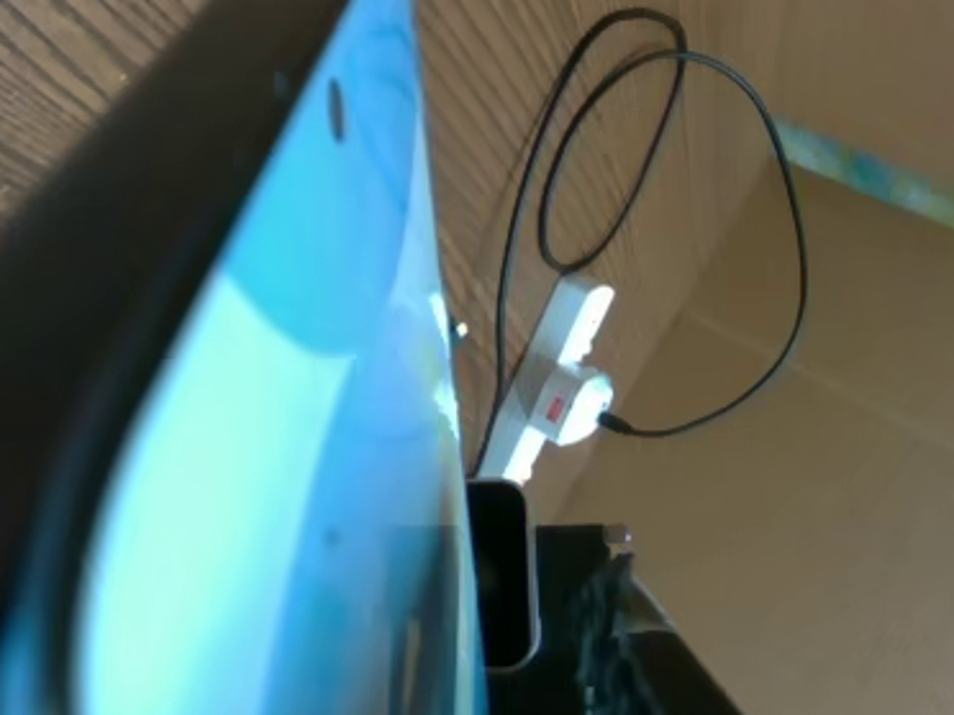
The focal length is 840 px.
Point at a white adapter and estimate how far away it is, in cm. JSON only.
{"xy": [560, 393], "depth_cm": 55.5}
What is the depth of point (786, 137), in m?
0.925
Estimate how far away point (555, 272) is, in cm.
54.7
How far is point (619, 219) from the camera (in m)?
0.601
